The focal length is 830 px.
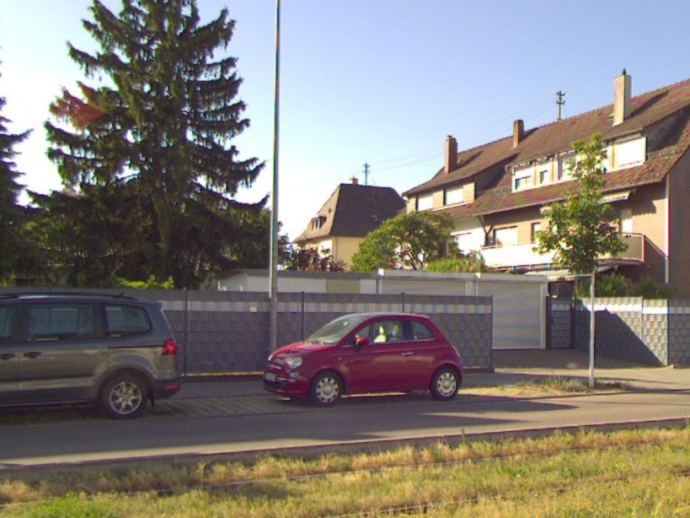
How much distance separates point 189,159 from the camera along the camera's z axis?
40526mm

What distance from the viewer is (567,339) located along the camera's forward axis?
26669mm

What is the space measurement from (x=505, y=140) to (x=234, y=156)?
17244mm

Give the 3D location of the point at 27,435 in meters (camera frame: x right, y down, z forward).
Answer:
(-3.53, 1.90, 9.44)

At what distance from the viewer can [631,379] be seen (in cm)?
1687

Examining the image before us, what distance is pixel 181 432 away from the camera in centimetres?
959

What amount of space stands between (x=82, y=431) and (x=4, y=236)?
18.6 m

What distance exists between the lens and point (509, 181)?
42.5 metres

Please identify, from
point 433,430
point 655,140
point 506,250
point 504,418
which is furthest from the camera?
point 506,250

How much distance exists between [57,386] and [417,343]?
587cm

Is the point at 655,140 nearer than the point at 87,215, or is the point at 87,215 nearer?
the point at 655,140

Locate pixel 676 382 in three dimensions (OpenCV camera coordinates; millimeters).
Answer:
(6791, 2420, 16495)

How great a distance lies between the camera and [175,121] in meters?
39.6

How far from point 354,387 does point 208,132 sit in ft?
85.3

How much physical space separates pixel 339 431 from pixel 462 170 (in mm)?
37671

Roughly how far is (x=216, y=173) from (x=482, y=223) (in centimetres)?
1414

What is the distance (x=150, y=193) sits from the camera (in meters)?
34.5

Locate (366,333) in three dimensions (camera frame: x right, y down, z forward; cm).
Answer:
(36, 120, 1384)

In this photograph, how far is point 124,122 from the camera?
38806mm

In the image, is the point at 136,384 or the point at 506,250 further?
the point at 506,250

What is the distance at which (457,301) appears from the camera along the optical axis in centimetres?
1976

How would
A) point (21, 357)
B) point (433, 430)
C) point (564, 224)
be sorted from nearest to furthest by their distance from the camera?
1. point (433, 430)
2. point (21, 357)
3. point (564, 224)

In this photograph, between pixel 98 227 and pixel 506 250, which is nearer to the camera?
pixel 98 227
